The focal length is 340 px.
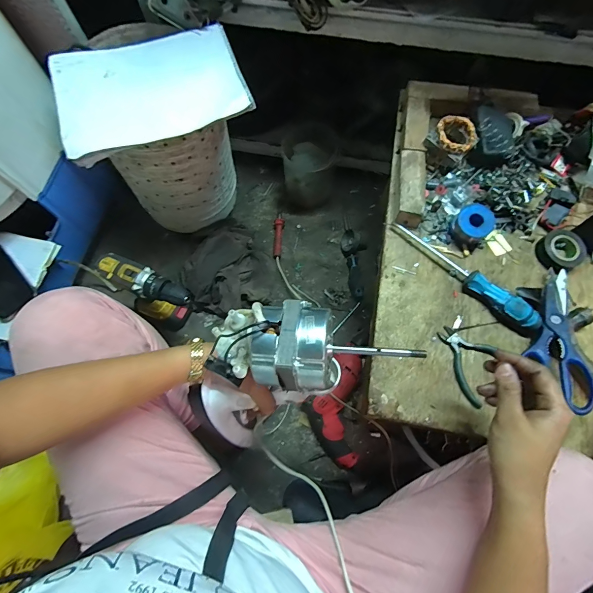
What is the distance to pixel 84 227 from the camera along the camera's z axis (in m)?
0.81

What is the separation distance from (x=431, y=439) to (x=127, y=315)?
0.59 meters

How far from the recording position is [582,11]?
0.56m

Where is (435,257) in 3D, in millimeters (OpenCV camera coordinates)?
(218, -61, 526)

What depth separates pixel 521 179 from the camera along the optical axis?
0.52 meters

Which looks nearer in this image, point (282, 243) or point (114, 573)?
point (114, 573)

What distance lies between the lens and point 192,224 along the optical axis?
2.761 ft

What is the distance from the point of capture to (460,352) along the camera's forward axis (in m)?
0.47

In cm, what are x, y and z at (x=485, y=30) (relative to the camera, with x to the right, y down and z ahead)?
(32.3, -45.4, 57.3)

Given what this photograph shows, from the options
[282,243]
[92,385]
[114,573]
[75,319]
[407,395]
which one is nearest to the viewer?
[114,573]

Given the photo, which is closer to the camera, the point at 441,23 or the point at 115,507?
the point at 115,507

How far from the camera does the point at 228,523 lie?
379 mm

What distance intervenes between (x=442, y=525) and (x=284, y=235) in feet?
2.35

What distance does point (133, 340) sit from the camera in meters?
0.42

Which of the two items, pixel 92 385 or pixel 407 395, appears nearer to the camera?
pixel 92 385

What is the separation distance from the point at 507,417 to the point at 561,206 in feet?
1.32

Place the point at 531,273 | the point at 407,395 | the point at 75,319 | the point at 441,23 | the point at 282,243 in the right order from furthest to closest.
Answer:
the point at 282,243
the point at 441,23
the point at 531,273
the point at 407,395
the point at 75,319

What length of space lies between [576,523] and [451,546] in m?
0.13

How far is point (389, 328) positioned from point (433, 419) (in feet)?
0.44

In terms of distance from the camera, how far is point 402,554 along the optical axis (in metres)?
0.39

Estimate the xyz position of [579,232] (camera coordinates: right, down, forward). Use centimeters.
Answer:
(43.3, -9.8, 51.4)

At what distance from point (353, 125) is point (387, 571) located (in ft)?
3.08

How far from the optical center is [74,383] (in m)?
0.32
